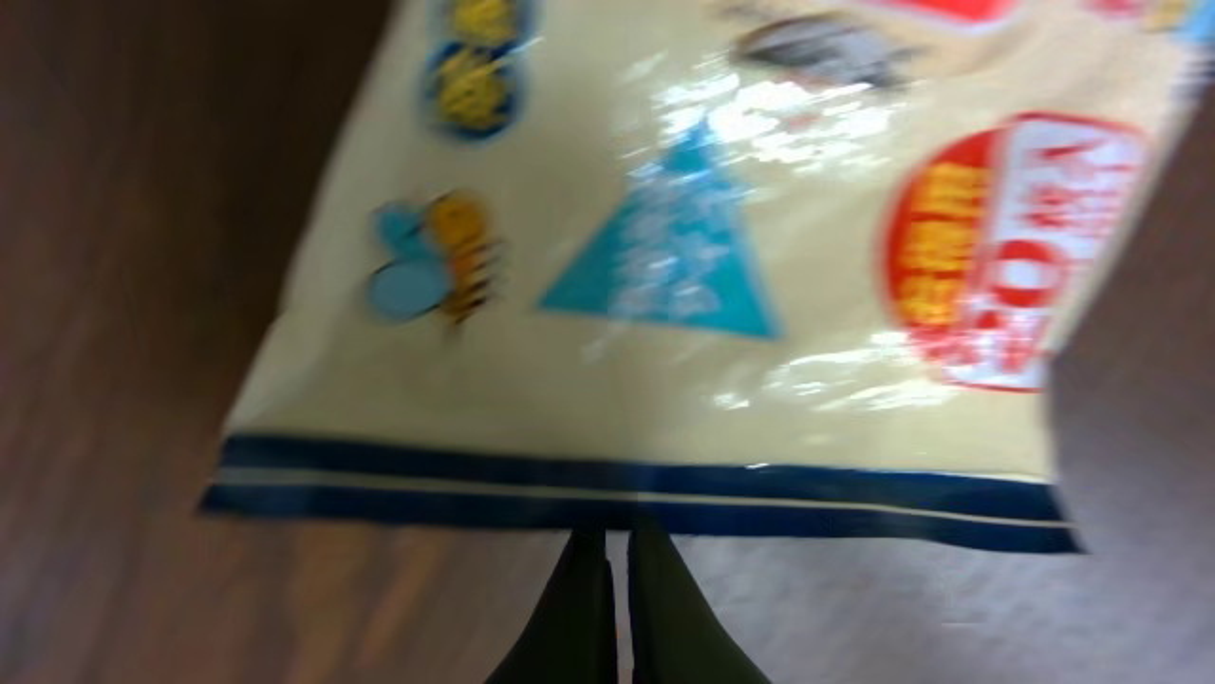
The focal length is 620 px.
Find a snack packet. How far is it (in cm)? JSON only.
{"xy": [722, 285], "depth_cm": 11.1}
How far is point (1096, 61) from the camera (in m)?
0.099
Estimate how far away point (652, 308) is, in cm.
11.2
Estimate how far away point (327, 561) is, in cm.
13.3
